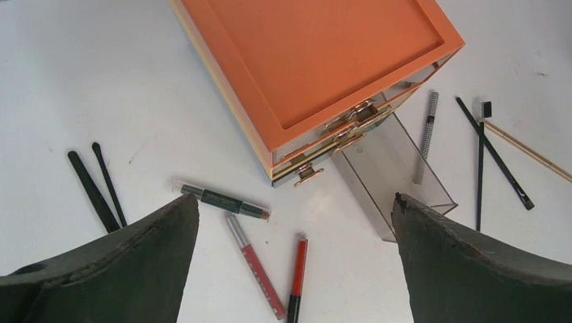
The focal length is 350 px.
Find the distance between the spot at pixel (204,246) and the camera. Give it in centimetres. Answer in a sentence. Its depth is about 42.5 centimetres.
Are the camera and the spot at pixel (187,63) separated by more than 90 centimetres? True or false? False
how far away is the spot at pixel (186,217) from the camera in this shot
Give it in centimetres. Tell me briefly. 13.5 centimetres, roughly.
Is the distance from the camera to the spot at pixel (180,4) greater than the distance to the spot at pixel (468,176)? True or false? False
